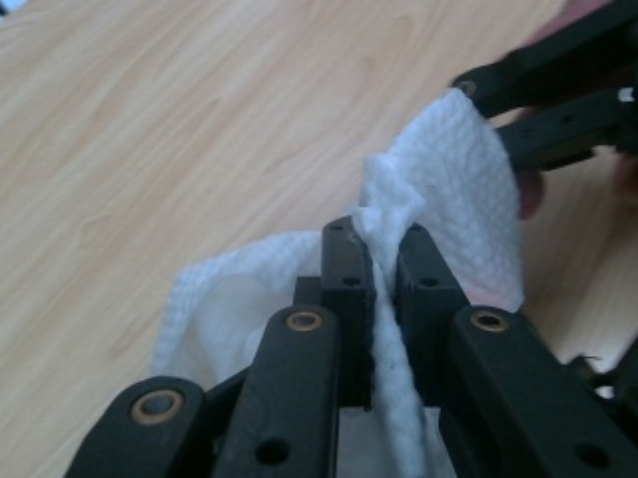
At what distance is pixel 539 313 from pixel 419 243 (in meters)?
0.125

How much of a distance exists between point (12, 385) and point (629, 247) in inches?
11.35

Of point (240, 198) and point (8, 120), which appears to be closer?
point (240, 198)

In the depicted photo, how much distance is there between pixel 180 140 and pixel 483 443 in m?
0.230

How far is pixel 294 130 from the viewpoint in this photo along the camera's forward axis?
0.794 ft

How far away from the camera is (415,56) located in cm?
25.7

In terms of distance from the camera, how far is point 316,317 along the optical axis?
0.240 ft

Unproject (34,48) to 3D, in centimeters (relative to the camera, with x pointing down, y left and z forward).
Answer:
(-13.0, 19.3, 29.6)

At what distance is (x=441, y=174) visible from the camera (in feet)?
0.325

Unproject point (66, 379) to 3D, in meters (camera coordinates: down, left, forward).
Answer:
(0.063, 0.113, 0.196)

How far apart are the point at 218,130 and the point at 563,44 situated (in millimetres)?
184

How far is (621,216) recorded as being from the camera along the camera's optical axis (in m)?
0.201

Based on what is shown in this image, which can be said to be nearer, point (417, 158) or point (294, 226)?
point (417, 158)

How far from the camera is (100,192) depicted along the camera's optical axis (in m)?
0.238

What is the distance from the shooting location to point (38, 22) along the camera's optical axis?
0.308 meters

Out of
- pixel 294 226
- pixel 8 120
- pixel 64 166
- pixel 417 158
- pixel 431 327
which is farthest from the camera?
pixel 8 120

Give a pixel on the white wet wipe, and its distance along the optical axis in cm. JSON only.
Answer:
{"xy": [447, 188], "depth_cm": 9.9}

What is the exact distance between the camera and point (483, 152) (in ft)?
0.333
